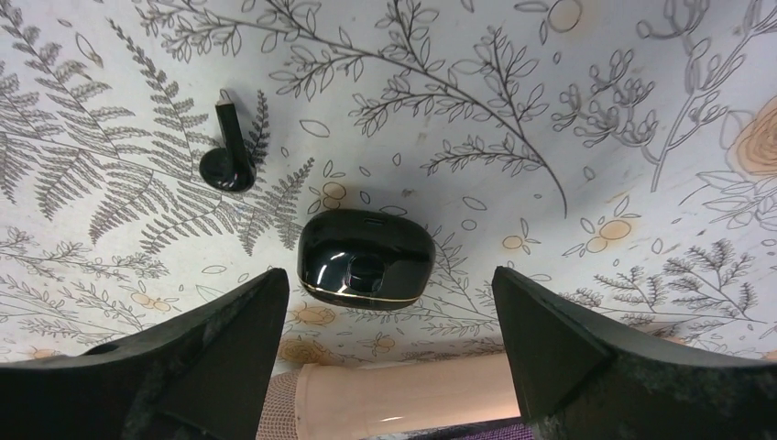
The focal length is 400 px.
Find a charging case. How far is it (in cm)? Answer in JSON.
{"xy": [365, 261], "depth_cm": 14.9}
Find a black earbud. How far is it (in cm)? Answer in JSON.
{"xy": [227, 170], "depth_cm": 13.3}
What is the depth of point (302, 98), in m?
0.127
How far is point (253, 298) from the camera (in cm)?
11.0
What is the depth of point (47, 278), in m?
0.188
